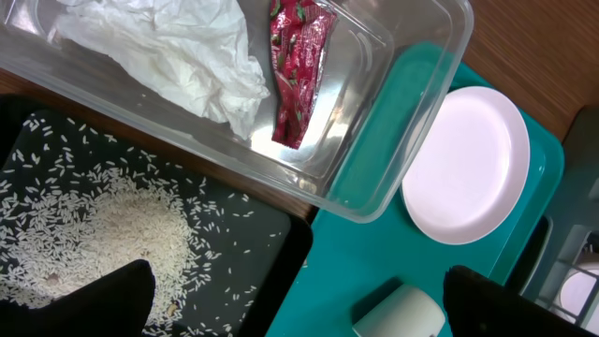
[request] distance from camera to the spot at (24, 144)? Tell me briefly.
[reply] Around 244 millimeters.
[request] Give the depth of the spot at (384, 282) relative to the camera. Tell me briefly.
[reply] Roughly 372 millimeters.
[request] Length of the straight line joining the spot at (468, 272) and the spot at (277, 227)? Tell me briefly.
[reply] Best guess: 247 millimeters.
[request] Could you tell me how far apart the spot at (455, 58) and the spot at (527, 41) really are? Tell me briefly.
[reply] approx 243 millimeters
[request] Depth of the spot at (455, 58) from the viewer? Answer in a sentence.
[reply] It's roughly 225 millimeters from the lens.
